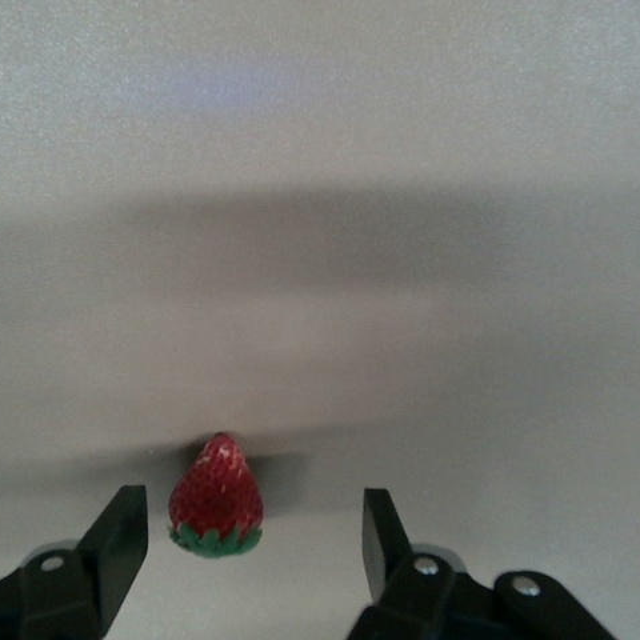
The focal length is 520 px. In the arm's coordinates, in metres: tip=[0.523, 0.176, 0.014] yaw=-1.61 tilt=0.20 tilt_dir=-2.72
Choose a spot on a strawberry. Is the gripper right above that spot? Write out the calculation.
Strawberry: pixel (216, 503)
Going straight down, the gripper lands at: (258, 509)
Error right in the image ≈ -0.013 m
Error up in the image ≈ 0.006 m
Image right, in the arm's axes = (cos(yaw), sin(yaw)) = (cos(-1.61), sin(-1.61)) = (-0.039, -0.999)
Image up, in the arm's axes = (-sin(yaw), cos(yaw)) = (0.999, -0.039)
Move = error right × image right + error up × image up = -0.013 × (-0.039, -0.999) + 0.006 × (0.999, -0.039) = (0.007, 0.013) m
Goal = tip + move = (0.523, 0.176) + (0.007, 0.013) = (0.530, 0.189) m
Distance to move = √(0.007² + 0.013²) = 0.015 m
Lined up (within 0.02 m)? 0.015 < 0.02, so yes
